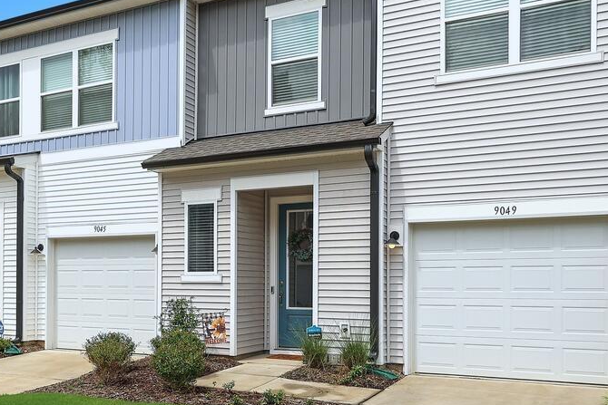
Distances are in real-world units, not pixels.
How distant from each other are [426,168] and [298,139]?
6.64 feet

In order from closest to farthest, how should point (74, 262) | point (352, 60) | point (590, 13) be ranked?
point (590, 13) → point (352, 60) → point (74, 262)

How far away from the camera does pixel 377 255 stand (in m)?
11.8

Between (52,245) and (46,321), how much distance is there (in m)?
1.51

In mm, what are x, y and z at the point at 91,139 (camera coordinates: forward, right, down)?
(15055, -4264, -1252)

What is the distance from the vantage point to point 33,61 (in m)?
15.8

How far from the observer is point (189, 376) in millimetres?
10185

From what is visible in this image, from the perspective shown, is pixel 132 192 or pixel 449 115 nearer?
pixel 449 115

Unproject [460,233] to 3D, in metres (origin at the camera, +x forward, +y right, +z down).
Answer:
(11.67, 2.20, 0.42)

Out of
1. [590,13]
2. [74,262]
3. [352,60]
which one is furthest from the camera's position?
[74,262]

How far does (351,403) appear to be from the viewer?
9648 mm

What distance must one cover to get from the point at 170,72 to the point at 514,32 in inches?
242

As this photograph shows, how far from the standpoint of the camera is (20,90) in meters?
16.0

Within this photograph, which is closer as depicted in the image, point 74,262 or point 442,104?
point 442,104

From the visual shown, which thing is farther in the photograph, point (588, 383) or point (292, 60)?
point (292, 60)

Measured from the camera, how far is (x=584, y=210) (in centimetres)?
1076

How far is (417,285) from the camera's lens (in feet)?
38.9

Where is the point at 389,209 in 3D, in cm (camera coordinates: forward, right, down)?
(1191, 123, 9)

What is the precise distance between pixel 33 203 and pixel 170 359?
680cm

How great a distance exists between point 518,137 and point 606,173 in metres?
1.18

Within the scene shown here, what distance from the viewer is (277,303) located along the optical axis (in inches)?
539

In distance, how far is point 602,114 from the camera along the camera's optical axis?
1077 cm

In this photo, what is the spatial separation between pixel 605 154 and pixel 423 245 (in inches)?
107
